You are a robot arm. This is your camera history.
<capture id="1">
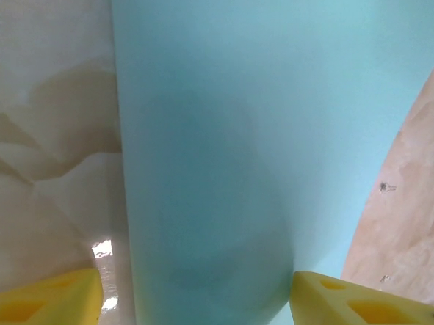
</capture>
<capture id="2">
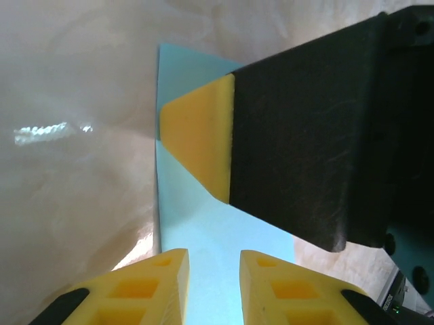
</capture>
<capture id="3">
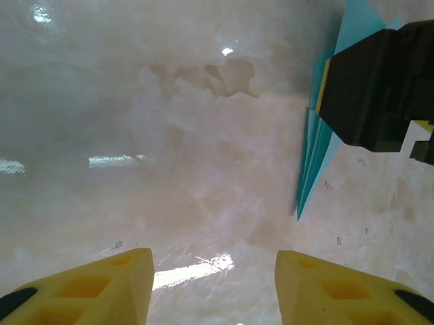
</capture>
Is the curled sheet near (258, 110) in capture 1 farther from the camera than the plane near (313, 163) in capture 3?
No

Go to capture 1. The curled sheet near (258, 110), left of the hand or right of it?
Right

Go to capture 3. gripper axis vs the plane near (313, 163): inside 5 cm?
No

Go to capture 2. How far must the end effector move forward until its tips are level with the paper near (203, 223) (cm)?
2.9 cm

